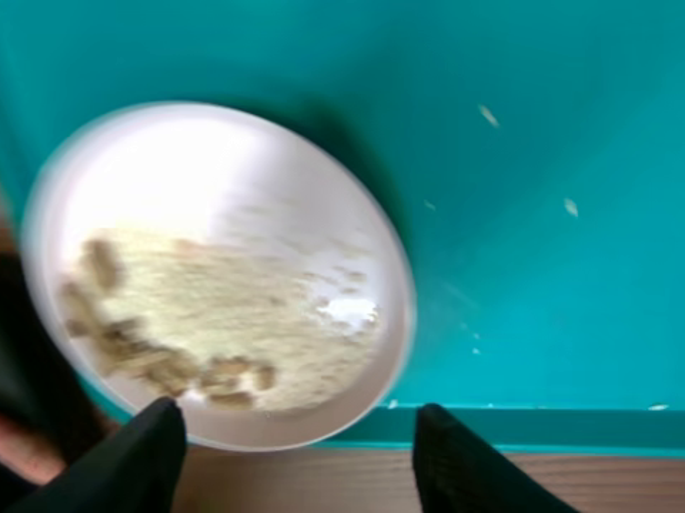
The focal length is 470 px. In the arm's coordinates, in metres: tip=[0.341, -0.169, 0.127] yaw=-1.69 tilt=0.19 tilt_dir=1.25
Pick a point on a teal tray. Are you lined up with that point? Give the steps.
Teal tray: at (585, 355)
Spot straight below the gripper: (346, 229)
Offset right in the picture: about 0.114 m
Offset up in the picture: about -0.059 m
Picture right, in the arm's axes = (cos(yaw), sin(yaw)) = (cos(-1.69), sin(-1.69)) = (-0.119, -0.993)
Picture up, in the arm's axes = (-sin(yaw), cos(yaw)) = (0.993, -0.119)
Move = offset right * picture right + offset up * picture up = 0.114 * (-0.119, -0.993) + (-0.059) * (0.993, -0.119) = (-0.072, -0.106) m
Target = tip + move = (0.341, -0.169) + (-0.072, -0.106) = (0.269, -0.275) m
Length of the move = sqrt((-0.072)^2 + (-0.106)^2) = 0.128 m
Lined up (within 0.02 m)? 0.128 >= 0.02, so no
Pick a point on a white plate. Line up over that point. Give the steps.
White plate: at (191, 168)
Spot straight below the gripper: (346, 229)
Offset right in the picture: about -0.069 m
Offset up in the picture: about 0.023 m
Picture right, in the arm's axes = (cos(yaw), sin(yaw)) = (cos(-1.69), sin(-1.69)) = (-0.119, -0.993)
Picture up, in the arm's axes = (-sin(yaw), cos(yaw)) = (0.993, -0.119)
Move = offset right * picture right + offset up * picture up = -0.069 * (-0.119, -0.993) + 0.023 * (0.993, -0.119) = (0.031, 0.066) m
Target = tip + move = (0.341, -0.169) + (0.031, 0.066) = (0.372, -0.103) m
Length of the move = sqrt(0.031^2 + 0.066^2) = 0.073 m
Lined up before moving (within 0.02 m)? 0.073 >= 0.02, so no
